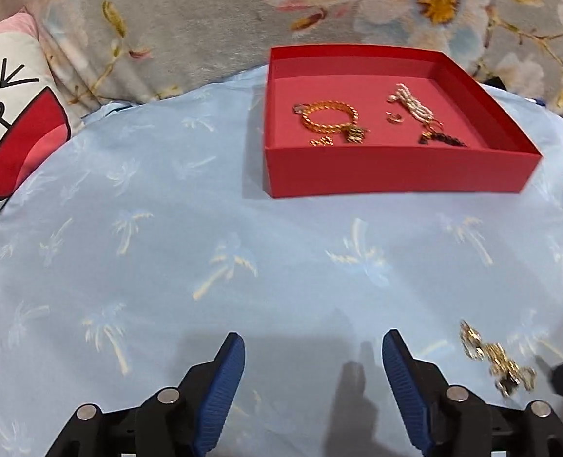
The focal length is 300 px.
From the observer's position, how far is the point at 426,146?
0.190 m

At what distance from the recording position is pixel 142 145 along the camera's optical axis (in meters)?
0.298

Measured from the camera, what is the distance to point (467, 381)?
116mm

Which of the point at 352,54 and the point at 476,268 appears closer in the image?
the point at 476,268

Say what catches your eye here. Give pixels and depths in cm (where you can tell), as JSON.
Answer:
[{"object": "red open box", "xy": [399, 168], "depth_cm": 20.6}, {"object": "gold bracelet", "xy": [328, 118]}, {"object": "small ring", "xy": [394, 118]}, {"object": "pearl strand", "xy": [412, 102]}, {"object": "gold chain", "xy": [497, 363]}]

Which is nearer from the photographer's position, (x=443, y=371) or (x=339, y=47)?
(x=443, y=371)

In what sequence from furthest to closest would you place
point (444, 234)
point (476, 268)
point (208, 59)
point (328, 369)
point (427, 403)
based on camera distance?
point (208, 59), point (444, 234), point (476, 268), point (328, 369), point (427, 403)

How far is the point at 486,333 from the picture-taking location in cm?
13.4

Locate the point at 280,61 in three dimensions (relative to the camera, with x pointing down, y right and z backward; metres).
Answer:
(-0.225, -0.006, -0.358)

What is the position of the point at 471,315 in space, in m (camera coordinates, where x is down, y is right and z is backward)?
(0.049, 0.110, -0.144)

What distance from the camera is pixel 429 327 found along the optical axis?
14.2cm

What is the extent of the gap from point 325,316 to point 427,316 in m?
0.059

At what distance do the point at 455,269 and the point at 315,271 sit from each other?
92 millimetres

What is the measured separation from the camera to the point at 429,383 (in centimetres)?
7.2

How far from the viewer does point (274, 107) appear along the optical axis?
32.1 centimetres

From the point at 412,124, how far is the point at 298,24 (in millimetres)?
233

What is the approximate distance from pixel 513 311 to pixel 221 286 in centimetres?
18.5

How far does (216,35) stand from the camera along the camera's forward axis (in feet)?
1.225
